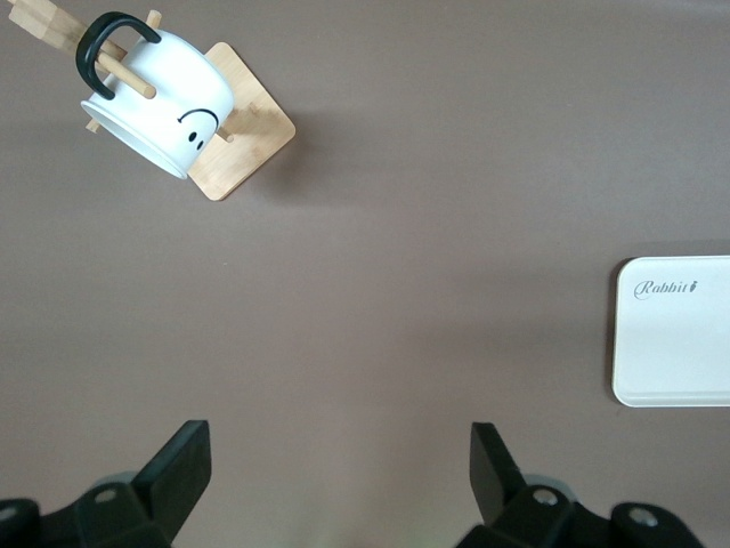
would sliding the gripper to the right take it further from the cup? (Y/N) Y
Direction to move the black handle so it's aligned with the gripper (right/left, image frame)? right
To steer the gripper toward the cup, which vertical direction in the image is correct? up
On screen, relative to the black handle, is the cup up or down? down
